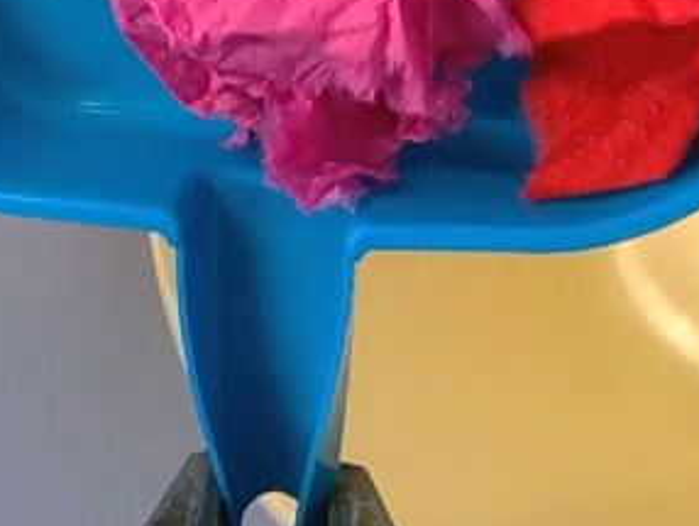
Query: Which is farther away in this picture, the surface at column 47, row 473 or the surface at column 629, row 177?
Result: The surface at column 47, row 473
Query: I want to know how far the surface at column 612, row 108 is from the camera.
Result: Approximately 10.3 centimetres
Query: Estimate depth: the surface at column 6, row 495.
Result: Approximately 37.9 centimetres
